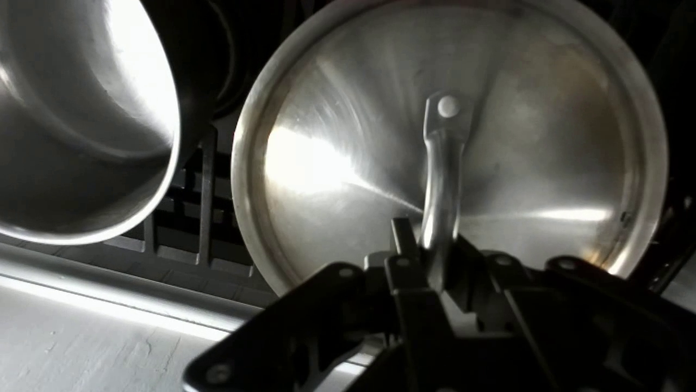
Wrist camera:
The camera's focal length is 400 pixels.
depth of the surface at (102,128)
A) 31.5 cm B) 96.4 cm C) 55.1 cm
A)
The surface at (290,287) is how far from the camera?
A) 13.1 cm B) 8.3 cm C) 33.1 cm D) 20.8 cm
D)
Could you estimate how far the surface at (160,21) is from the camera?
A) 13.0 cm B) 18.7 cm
B)
